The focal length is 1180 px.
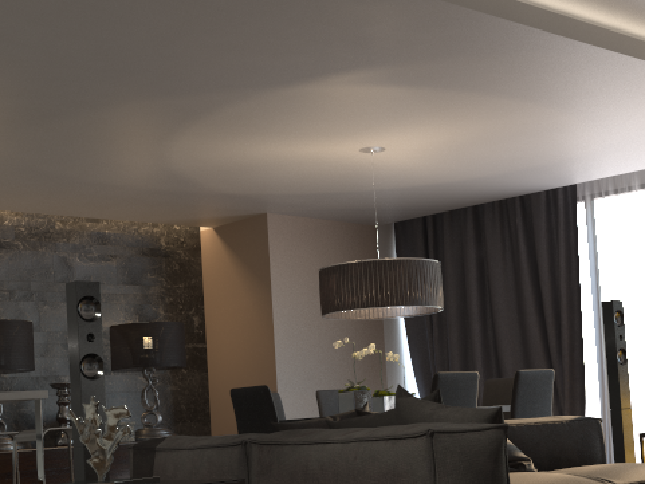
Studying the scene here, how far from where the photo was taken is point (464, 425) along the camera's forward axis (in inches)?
122

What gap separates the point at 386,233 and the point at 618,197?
230 cm

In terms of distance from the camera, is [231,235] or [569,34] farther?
[231,235]

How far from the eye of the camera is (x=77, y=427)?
3789 millimetres

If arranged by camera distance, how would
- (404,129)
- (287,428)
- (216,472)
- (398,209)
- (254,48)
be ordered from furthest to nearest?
(398,209), (404,129), (254,48), (287,428), (216,472)

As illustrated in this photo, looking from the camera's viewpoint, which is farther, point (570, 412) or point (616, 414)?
point (570, 412)

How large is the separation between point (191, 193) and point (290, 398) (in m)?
1.96

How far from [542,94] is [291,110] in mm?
1428

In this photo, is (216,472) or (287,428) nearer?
(216,472)

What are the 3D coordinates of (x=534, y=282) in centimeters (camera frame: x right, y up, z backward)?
(180, -34, -992)

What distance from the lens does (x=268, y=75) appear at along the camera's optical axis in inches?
242

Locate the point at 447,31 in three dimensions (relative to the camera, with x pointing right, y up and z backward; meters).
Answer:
(0.59, 0.98, -5.57)

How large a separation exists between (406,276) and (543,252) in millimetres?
2754

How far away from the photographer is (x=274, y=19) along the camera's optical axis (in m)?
5.33

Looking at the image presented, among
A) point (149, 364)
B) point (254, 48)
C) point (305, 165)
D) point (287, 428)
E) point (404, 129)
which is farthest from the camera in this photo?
point (149, 364)

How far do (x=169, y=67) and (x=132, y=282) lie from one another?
4420 mm

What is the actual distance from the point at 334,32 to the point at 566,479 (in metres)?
2.29

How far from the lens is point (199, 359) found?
10.4 meters

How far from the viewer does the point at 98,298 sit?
168 inches

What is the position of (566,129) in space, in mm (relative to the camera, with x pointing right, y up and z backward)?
(1572, 725, -7542)

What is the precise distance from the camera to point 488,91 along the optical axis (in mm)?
6605

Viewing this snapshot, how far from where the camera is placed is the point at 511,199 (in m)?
10.1

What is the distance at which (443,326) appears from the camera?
34.6 feet
